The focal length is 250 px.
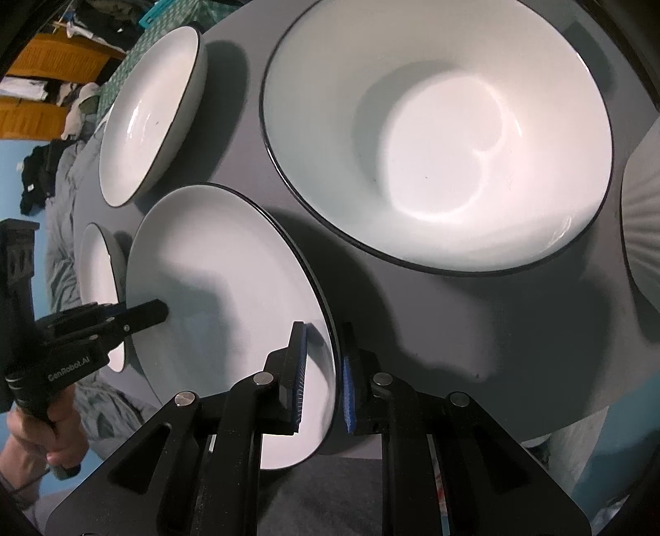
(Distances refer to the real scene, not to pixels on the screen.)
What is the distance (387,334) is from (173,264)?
0.15 m

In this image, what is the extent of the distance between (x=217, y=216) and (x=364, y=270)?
3.40 inches

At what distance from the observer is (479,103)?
0.09m

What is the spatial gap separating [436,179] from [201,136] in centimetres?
16.7

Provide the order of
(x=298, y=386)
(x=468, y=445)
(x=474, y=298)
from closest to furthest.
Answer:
(x=468, y=445), (x=298, y=386), (x=474, y=298)

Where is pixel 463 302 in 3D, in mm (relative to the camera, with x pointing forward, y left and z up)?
(110, -70, -18)

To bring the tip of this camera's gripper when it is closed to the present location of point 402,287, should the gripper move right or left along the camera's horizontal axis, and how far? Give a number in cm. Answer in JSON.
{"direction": "right", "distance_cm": 4.0}

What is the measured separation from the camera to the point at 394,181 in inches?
4.57

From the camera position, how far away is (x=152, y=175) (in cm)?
14.8

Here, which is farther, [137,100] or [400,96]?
[137,100]

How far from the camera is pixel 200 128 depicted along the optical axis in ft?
0.53

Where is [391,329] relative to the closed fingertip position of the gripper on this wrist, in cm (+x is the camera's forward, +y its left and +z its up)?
(-0.3, -3.6, 0.4)

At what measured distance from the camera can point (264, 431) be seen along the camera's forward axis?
0.07 metres

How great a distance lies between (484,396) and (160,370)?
22.5cm

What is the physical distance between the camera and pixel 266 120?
0.09 meters

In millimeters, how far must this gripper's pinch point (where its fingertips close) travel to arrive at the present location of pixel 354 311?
22

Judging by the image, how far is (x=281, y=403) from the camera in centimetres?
7.0

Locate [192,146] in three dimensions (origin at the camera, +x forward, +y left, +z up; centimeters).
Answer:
(16.7, 10.0, 9.5)

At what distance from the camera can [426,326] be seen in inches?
4.67

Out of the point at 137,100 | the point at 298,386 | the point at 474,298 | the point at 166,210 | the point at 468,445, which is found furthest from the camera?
the point at 137,100

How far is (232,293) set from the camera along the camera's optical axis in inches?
6.24

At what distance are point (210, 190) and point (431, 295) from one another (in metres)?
0.12

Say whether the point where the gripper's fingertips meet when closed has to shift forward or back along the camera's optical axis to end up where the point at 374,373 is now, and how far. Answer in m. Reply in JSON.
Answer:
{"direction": "back", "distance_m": 0.048}

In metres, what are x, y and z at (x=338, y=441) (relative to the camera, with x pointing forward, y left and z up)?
(0.146, -0.013, -0.120)

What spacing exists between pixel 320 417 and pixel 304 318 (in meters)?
0.05

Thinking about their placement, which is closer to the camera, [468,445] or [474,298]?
[468,445]

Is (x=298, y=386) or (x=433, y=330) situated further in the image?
(x=433, y=330)
